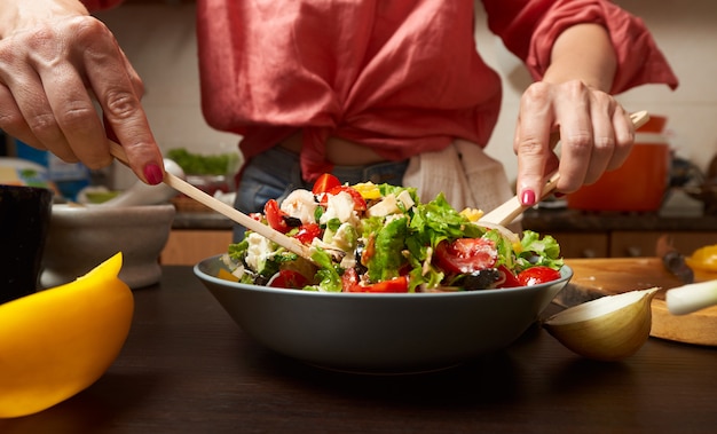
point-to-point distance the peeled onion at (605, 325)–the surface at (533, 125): 21.5 centimetres
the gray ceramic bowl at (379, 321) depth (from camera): 56.3 centimetres
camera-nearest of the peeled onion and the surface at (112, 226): The peeled onion
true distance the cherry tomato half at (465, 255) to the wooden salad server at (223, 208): 17.8 centimetres
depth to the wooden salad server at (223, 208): 66.3 centimetres
